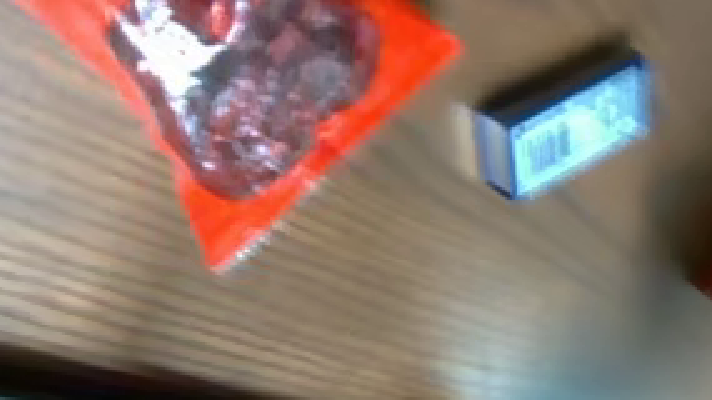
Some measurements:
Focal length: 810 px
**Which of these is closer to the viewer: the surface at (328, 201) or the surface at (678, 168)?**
the surface at (328, 201)

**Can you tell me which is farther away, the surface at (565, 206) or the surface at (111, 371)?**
the surface at (565, 206)

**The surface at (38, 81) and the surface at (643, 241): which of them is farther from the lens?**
the surface at (643, 241)

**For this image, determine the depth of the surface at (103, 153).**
~26.7 cm

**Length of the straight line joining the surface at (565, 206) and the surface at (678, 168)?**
~8.1 cm

